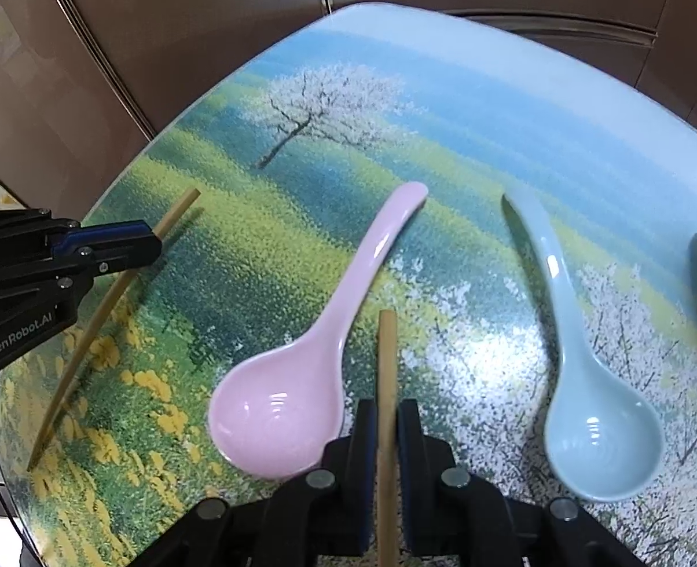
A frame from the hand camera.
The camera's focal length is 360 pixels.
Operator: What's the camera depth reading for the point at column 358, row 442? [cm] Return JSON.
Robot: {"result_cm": 9.3}
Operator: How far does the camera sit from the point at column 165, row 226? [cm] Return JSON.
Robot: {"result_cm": 18.2}
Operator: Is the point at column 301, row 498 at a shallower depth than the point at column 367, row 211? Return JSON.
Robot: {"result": true}
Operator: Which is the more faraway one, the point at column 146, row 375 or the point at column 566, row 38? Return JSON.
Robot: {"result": "point at column 566, row 38"}
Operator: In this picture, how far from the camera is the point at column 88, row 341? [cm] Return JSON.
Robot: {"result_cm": 16.6}
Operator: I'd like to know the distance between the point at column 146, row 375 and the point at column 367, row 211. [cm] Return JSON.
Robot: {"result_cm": 14.3}
